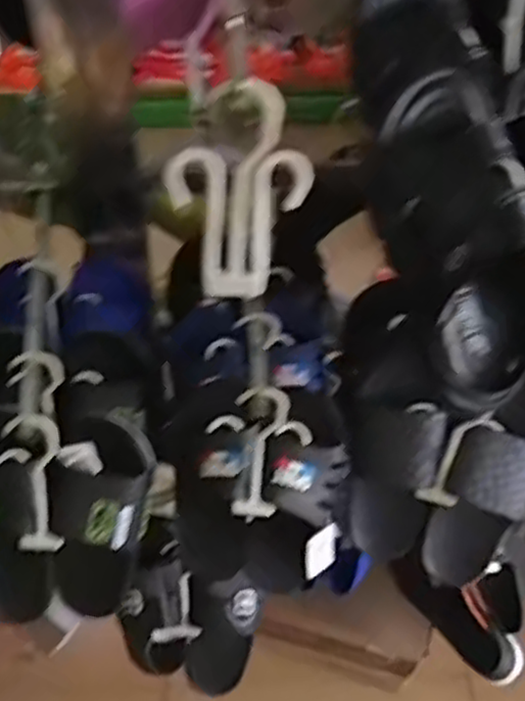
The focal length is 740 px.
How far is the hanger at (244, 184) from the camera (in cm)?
51.1
